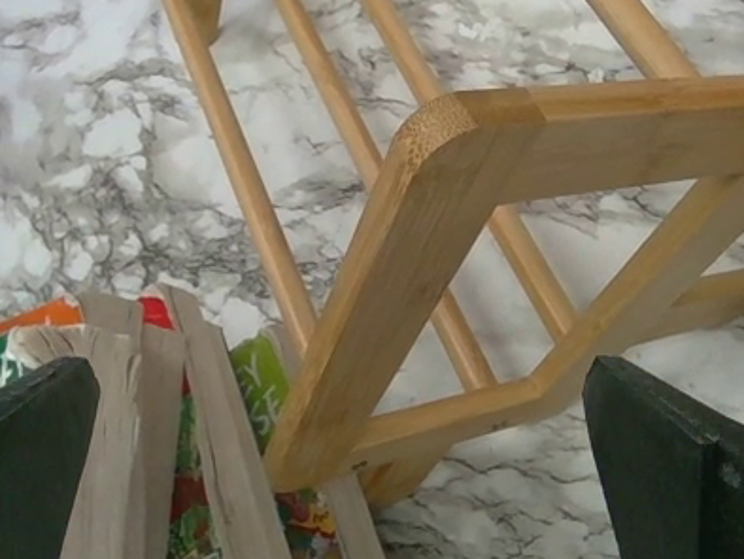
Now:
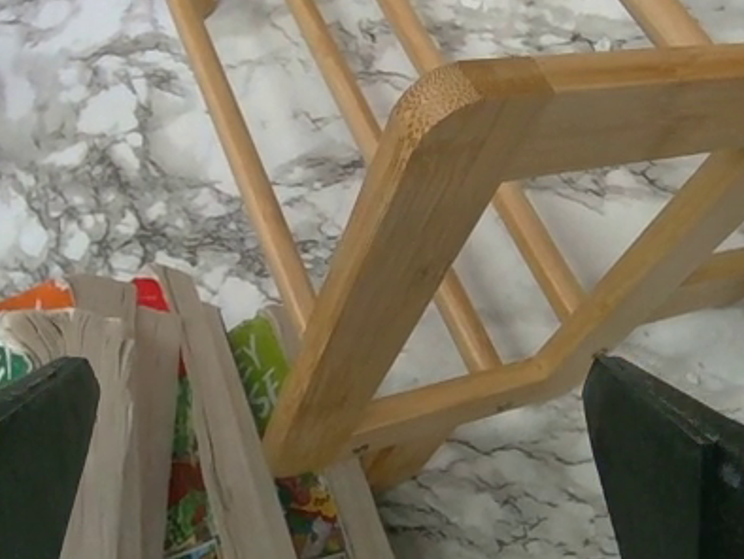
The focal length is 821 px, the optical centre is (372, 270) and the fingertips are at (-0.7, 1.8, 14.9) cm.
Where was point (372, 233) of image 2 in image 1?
[373, 253]
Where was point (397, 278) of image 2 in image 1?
[396, 296]
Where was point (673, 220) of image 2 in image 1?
[662, 243]
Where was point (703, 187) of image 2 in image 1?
[690, 212]
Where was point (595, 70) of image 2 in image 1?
[585, 101]
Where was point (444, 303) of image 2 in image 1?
[441, 323]
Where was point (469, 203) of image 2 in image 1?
[466, 224]
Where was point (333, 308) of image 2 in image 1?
[335, 325]
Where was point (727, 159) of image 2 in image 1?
[713, 185]
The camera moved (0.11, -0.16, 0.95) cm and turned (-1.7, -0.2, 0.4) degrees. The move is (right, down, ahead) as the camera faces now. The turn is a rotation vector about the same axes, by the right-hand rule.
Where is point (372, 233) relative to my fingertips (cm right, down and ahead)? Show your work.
Match in image 1: (373, 253)
Lens distortion: small
With the camera's turn undone = (373, 253) rotated by (1.7, 0.2, -0.4) degrees = (376, 229)
Shift in x = 376 - 372 = 4 px, too small to triangulate
Depth by eye ≈ 19.1 cm
Right of the camera = (x - centre x) · depth / focal length = (372 - 372) · 19.1 / 821 = 0.0 cm
Down from the camera = (y - centre y) · depth / focal length = (233 - 270) · 19.1 / 821 = -0.9 cm
Offset = (right, down, depth) - fingertips = (0.0, -0.9, 19.1) - (-0.7, 1.8, 14.9) = (0.7, -2.7, 4.2) cm
If I closed now, would that point be between the fingertips? no
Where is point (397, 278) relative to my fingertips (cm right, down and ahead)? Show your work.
Match in image 1: (396, 296)
Lens distortion: small
With the camera's turn undone = (396, 296) rotated by (1.7, 0.2, -0.4) degrees = (399, 271)
Shift in y = 271 - 278 = -7 px, too small to triangulate
Depth by eye ≈ 21.2 cm
Right of the camera = (x - centre x) · depth / focal length = (397 - 372) · 21.2 / 821 = 0.6 cm
Down from the camera = (y - centre y) · depth / focal length = (278 - 270) · 21.2 / 821 = 0.2 cm
Offset = (right, down, depth) - fingertips = (0.6, 0.2, 21.2) - (-0.7, 1.8, 14.9) = (1.3, -1.6, 6.3) cm
If I closed now, would that point be between the fingertips? no
